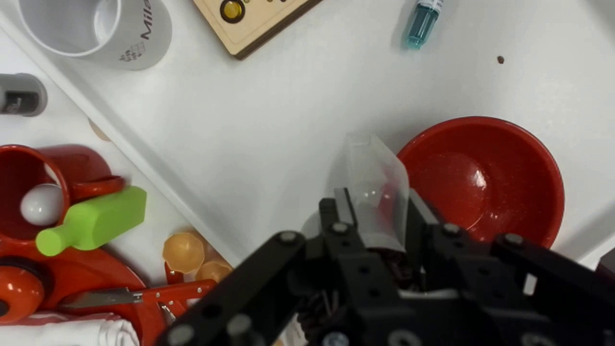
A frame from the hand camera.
Camera distance of point (105, 189) (millimetres)? No need to be exact. Tell me briefly.
Roughly 340 mm.
From where the camera stands, is point (427, 281) or point (461, 269) closer? Tell me briefly.
Point (461, 269), it seems.
Could you tell me how far apart point (427, 281) and point (429, 116) really are (millimetres)? No need to be exact. Tell me briefly.
Approximately 262 mm.
Camera distance of point (429, 116) (millimetres)? No need to be exact. Tell me briefly.
Roughly 356 mm.
Which has the larger depth value, point (326, 212) or point (498, 177)? Tell me briefly.
Point (498, 177) lies farther out.
Would you say point (46, 223) lies more than 200 mm from where the camera is?
yep
